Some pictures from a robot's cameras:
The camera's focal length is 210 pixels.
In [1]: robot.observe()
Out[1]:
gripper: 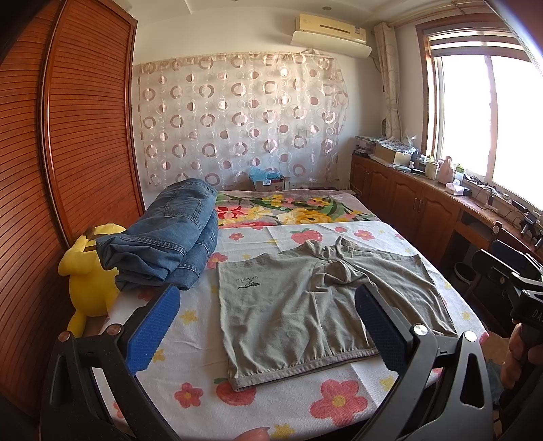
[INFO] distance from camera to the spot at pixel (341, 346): 24 cm
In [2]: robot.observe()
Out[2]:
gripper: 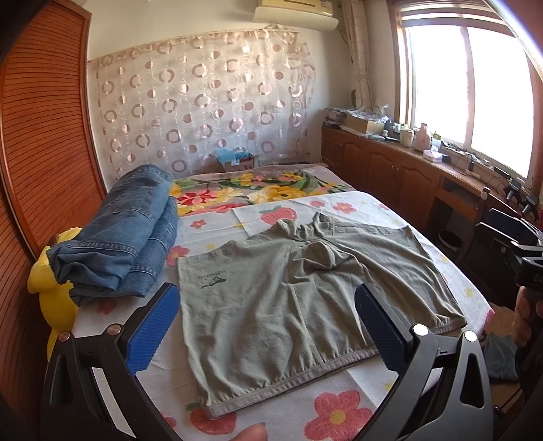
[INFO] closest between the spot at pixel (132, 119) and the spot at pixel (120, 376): the spot at pixel (120, 376)
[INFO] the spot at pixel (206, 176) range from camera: 143 cm
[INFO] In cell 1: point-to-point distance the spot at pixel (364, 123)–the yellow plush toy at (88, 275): 271 cm
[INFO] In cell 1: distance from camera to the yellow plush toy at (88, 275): 42 cm
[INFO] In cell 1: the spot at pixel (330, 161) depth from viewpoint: 224 cm
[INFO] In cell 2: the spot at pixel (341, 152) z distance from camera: 195 cm
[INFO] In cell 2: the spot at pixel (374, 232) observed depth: 38 cm
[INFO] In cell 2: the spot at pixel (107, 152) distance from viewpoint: 164 cm
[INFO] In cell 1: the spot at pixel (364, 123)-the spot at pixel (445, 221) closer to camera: the spot at pixel (445, 221)
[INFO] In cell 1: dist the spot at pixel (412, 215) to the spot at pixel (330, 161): 116 cm
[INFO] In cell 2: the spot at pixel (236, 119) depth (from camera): 191 cm
